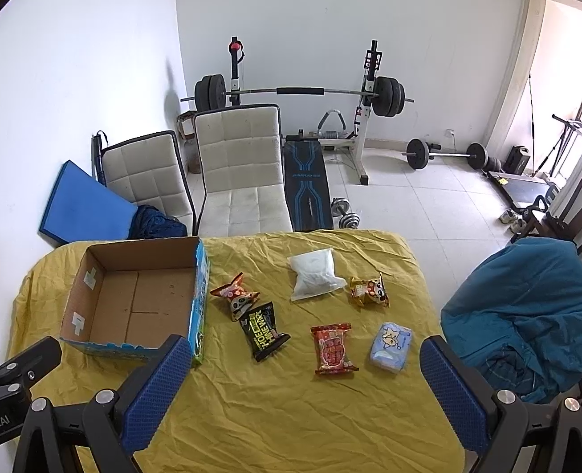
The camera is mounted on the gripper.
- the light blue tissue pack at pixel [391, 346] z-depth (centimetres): 48
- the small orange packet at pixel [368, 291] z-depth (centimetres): 57
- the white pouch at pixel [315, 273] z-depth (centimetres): 59
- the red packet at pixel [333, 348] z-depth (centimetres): 50
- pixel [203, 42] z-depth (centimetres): 163
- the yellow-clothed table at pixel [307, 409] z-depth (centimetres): 44
